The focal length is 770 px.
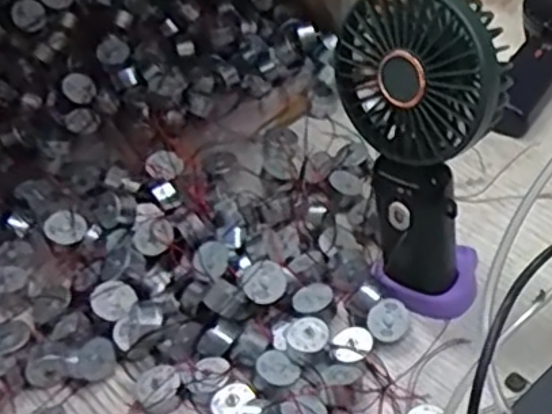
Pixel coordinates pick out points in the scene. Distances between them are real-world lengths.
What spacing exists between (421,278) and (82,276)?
0.203 meters

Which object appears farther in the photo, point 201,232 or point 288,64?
point 288,64

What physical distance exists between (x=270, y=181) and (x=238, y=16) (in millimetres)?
175

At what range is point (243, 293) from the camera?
449 mm

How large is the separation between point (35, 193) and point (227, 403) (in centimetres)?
21.1

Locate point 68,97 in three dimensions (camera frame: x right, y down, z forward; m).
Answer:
(-0.145, -0.081, 0.628)

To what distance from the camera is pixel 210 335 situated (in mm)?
446

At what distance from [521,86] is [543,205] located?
0.386 ft

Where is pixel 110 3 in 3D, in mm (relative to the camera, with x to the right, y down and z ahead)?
(-118, -155, 639)

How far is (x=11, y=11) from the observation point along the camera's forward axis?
1.984ft

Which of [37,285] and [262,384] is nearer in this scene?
[262,384]

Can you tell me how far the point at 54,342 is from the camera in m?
0.465

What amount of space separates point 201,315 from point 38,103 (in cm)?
25.1

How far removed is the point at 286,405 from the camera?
39.9cm

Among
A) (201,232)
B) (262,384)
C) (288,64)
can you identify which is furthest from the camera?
(288,64)

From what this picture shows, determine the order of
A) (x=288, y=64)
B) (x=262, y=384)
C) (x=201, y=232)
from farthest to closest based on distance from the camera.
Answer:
(x=288, y=64)
(x=201, y=232)
(x=262, y=384)

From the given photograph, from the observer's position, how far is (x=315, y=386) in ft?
1.383

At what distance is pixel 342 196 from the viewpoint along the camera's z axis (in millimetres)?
524

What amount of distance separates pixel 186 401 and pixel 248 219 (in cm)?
11.6

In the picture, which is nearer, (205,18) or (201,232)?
(201,232)

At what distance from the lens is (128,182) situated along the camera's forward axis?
1.770 ft

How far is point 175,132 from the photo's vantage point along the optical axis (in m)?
0.598

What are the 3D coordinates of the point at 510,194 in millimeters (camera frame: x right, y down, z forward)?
(161, -8, 511)
